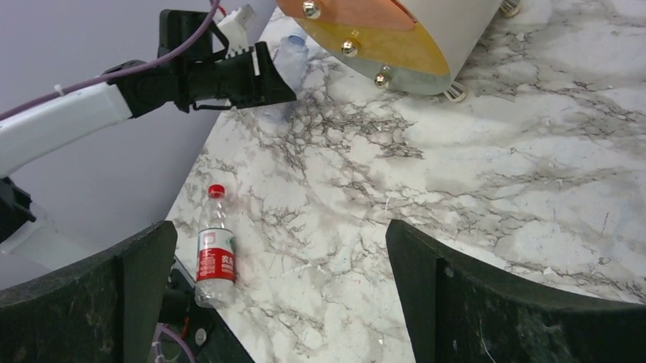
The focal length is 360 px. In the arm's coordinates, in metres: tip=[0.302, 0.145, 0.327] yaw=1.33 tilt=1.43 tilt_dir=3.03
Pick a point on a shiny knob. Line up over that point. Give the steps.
Shiny knob: pixel (311, 9)
Spot straight below the gripper: (494, 313)
Gap right in the picture ~ -0.047 m
Gap up in the picture ~ 0.284 m
Picture right, in the arm's axes = (cos(yaw), sin(yaw)) = (cos(1.33), sin(1.33)) = (0.238, 0.971)
Picture up, in the arm's axes = (-sin(yaw), cos(yaw)) = (-0.971, 0.238)
Move = gap right * picture right + gap up * picture up = -0.047 * (0.238, 0.971) + 0.284 * (-0.971, 0.238) = (-0.287, 0.022) m
Goal = tip + move = (0.302, 0.145) + (-0.287, 0.022) = (0.015, 0.167) m
Distance to move = sqrt((-0.287)**2 + 0.022**2) = 0.288 m
Lined up already (within 0.02 m)? 0.288 >= 0.02, so no
